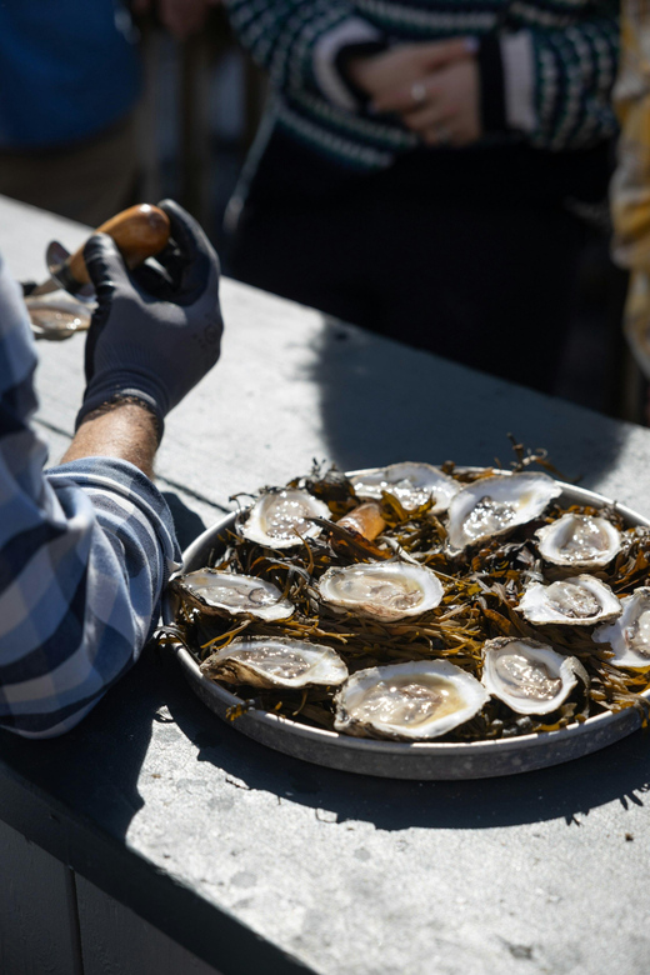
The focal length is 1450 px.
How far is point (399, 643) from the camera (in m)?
0.929
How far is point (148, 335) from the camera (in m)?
1.083
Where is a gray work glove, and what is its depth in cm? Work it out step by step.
Position in the image: (151, 320)
Edges: (79, 423), (184, 210)
Size in pixels = √((184 − 79)² + (423 − 210)²) = 237 px
Actual size ≈ 18.0 cm
Depth = focal length × actual size ÷ size in pixels = 1450 × 18.0 ÷ 237 = 110.1 cm
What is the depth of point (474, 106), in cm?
153.6
